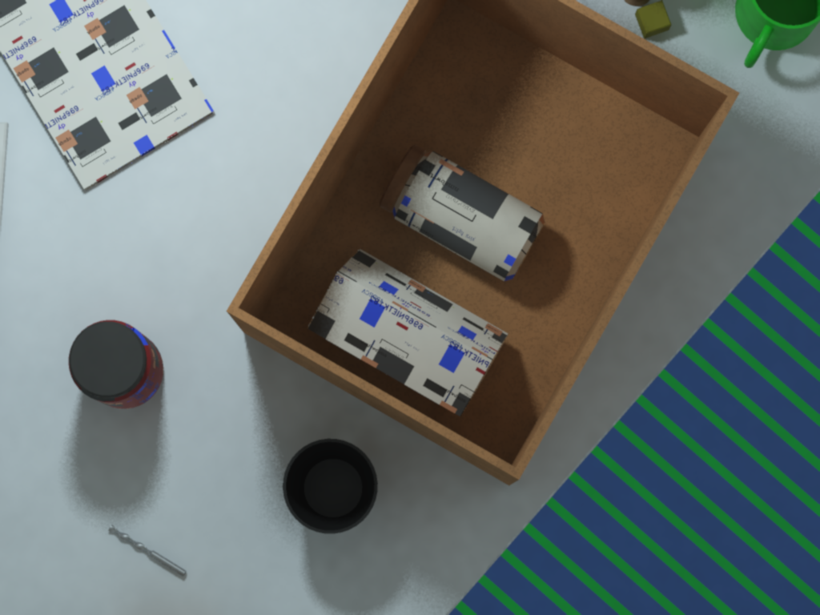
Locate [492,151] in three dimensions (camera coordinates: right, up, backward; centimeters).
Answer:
(8.2, 15.4, -234.1)

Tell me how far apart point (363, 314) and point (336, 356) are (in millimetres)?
112

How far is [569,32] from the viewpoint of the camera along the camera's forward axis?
7.300ft

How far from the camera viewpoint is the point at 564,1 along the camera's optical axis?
7.005ft

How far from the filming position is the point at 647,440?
3054 millimetres

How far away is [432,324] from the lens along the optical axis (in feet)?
7.26

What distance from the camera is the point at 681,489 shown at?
3048 millimetres

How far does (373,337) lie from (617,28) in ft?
1.21

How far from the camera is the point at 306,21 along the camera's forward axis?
235.7cm

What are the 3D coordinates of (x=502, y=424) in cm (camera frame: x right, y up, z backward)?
(9.0, -11.5, -231.4)

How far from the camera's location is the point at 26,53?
2.34 m

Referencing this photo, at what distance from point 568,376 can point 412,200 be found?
0.885 ft

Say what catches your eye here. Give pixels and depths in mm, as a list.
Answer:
- mug [775, 24]: 2254 mm

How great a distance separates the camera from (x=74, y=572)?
2304 millimetres

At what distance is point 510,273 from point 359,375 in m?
0.18
